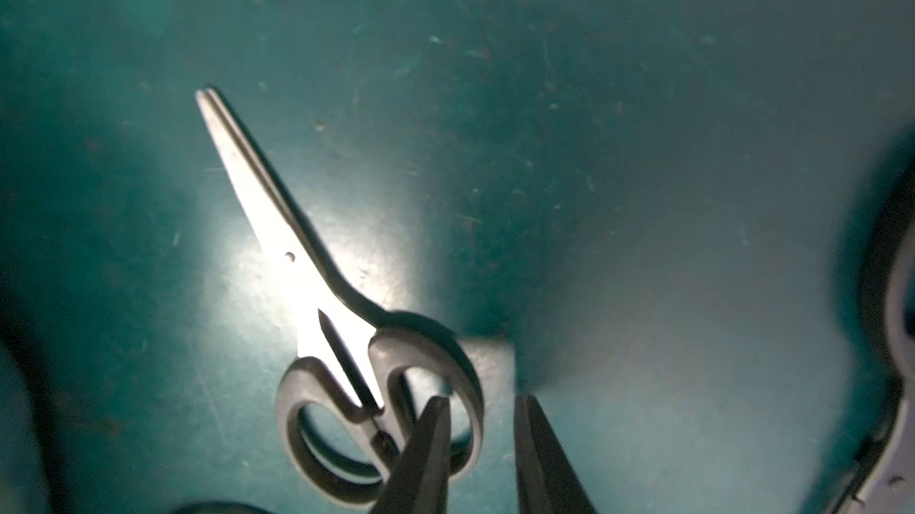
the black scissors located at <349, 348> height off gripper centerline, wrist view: 1.6 centimetres up
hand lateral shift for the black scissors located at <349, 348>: 3.4 centimetres to the left
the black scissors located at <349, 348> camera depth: 9.8 centimetres
